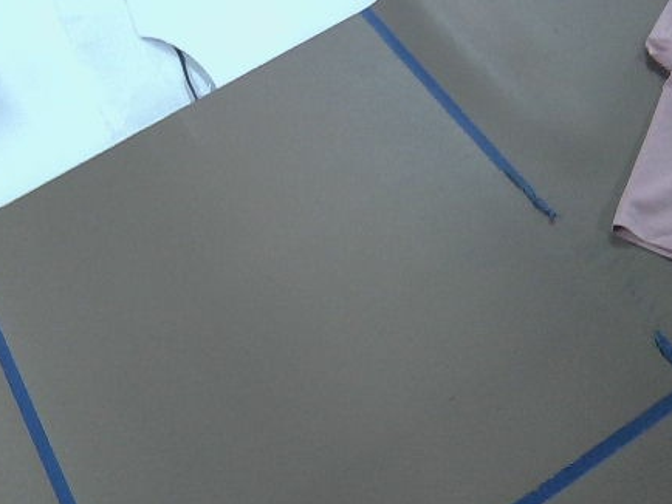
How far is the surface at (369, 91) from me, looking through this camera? Approximately 62 centimeters.
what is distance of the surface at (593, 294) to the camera Maybe 54 centimeters.
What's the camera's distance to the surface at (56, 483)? About 48 centimeters from the camera.
